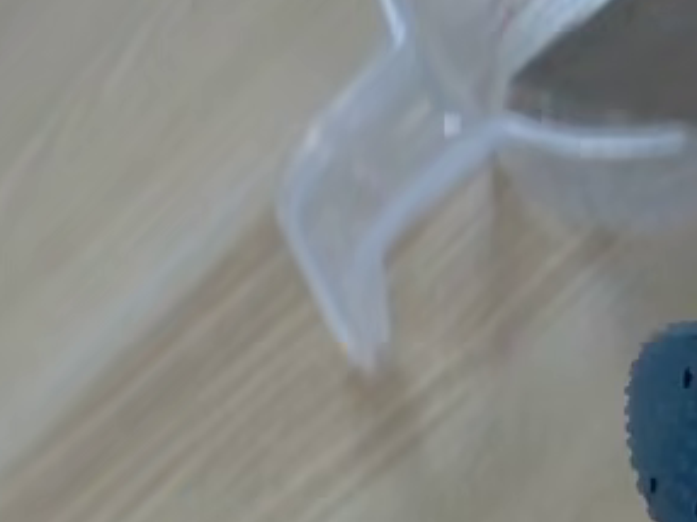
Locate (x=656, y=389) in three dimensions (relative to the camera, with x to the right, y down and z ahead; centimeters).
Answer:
(3.3, 1.4, 10.9)

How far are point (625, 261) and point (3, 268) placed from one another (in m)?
0.19

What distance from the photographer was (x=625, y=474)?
0.23 m

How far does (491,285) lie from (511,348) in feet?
0.06

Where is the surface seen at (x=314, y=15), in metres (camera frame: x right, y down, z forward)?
(-0.011, -0.075, 0.299)

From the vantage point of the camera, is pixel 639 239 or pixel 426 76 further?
pixel 639 239

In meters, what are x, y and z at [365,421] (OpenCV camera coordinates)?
(0.004, 0.043, 0.255)

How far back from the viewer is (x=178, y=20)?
1.032ft

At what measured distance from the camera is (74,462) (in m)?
0.28

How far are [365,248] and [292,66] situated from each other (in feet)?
0.21

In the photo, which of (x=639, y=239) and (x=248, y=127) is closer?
(x=639, y=239)

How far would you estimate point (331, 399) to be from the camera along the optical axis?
26.0cm

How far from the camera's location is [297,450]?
0.26 m

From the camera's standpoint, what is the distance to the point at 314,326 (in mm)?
268

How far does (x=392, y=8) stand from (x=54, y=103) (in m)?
0.17

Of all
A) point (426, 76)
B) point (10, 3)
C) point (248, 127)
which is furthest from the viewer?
point (10, 3)

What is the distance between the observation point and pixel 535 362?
24.7 cm

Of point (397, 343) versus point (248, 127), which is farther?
point (248, 127)

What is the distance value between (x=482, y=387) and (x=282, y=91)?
0.359 feet

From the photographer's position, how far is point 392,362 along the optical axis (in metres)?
0.26

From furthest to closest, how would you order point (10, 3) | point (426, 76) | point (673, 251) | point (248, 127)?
point (10, 3) → point (248, 127) → point (673, 251) → point (426, 76)

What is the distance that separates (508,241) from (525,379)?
37 millimetres

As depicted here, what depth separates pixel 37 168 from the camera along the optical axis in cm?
31.5
